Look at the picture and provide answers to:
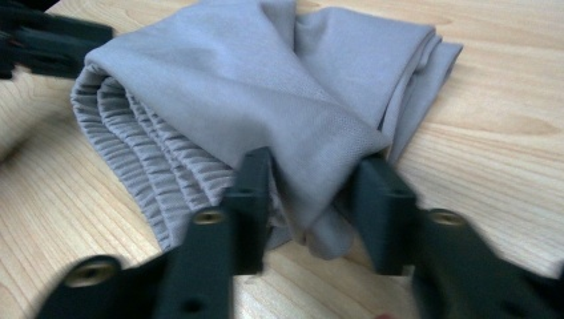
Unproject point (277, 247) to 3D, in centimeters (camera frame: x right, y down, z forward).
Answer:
(-0.2, 4.0, 13.0)

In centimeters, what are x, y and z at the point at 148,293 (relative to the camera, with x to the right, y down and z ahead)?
(-2.8, 2.8, 6.1)

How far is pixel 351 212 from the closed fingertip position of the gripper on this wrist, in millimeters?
24

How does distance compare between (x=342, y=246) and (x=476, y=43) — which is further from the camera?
(x=476, y=43)

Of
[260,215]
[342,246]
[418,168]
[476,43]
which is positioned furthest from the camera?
[476,43]

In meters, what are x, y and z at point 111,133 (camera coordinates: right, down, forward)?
(-0.106, -0.016, 0.178)

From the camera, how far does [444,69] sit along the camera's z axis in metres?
0.148

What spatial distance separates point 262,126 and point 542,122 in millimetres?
131

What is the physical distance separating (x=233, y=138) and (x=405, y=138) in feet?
0.263

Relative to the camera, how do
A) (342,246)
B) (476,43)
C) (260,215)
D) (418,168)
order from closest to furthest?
(260,215)
(342,246)
(418,168)
(476,43)

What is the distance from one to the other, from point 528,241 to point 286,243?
0.312ft

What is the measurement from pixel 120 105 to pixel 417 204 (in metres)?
0.179

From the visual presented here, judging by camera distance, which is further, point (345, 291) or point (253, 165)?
point (345, 291)

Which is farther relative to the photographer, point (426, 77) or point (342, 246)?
point (426, 77)

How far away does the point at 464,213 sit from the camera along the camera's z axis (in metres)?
0.122

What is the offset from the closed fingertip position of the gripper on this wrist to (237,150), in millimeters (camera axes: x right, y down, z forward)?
(-27, -10, 6)

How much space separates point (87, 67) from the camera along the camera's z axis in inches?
6.55

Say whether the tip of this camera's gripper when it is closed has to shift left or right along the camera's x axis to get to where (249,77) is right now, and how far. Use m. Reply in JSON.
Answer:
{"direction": "left", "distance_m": 0.024}

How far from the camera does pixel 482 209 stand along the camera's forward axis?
121mm

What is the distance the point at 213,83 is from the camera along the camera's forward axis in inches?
4.79

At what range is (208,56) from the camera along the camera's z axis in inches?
6.12

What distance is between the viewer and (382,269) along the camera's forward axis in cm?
7.8

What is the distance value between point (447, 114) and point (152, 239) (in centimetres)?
17.0

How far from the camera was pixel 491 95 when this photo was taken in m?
0.147

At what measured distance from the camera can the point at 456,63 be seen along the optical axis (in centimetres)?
16.4

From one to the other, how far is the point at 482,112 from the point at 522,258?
0.234 feet

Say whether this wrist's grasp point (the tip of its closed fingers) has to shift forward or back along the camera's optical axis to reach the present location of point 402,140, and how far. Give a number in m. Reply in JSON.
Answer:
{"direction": "forward", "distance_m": 0.023}
